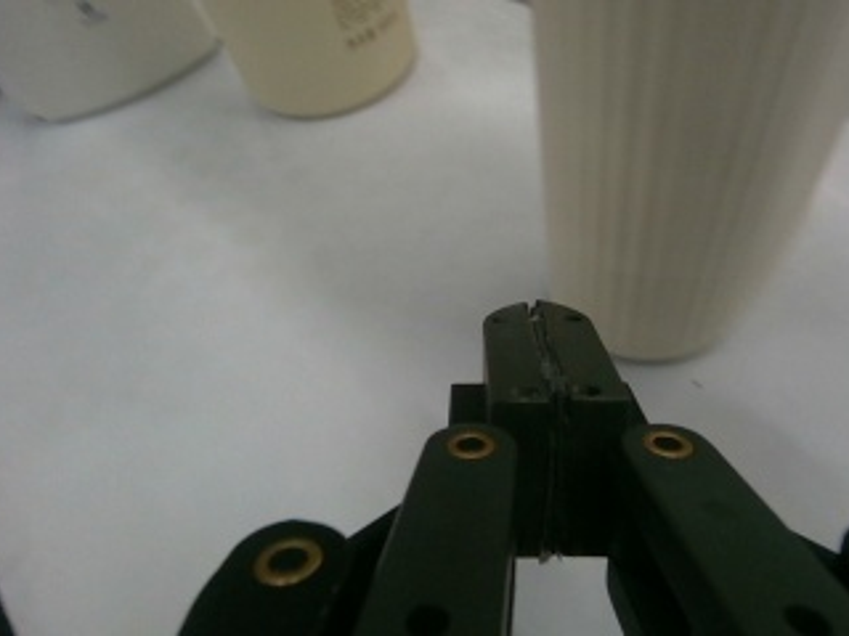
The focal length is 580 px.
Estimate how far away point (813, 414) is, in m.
0.142
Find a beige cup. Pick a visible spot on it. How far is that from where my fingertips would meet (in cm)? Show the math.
Where the fingertips would meet: at (527, 361), depth ≈ 11.2 cm
Beige cup: at (319, 51), depth ≈ 21.7 cm
Forward = object depth − fingertip depth = 21.7 − 11.2 = 10.5 cm
Right of the fingertips ≈ -7.0 cm
Down from the fingertips ≈ -11.0 cm
Straight-line distance = √(forward² + right² + down²) = √(10.5² + (-7.0)² + (-11.0)²) = 16.7 cm
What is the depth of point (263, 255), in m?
0.201
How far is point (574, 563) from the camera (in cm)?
13.0
